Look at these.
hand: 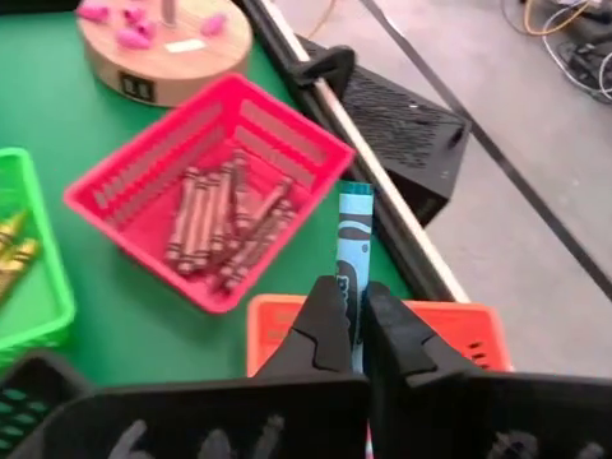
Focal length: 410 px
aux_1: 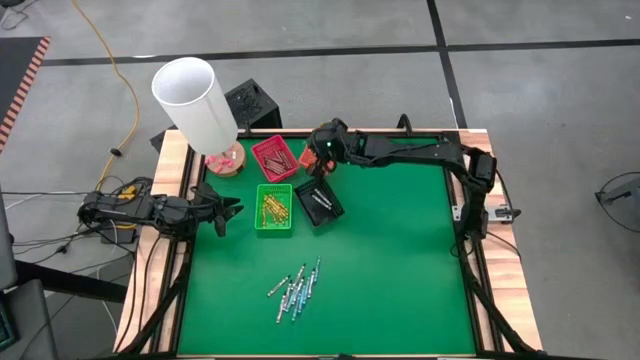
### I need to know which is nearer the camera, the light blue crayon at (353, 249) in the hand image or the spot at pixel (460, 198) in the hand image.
the light blue crayon at (353, 249) in the hand image

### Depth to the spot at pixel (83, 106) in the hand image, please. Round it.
0.3 m

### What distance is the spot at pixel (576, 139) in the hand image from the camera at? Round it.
1.9 m

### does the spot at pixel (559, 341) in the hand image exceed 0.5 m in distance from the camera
yes

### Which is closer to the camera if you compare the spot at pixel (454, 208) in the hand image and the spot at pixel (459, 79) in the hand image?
the spot at pixel (454, 208) in the hand image

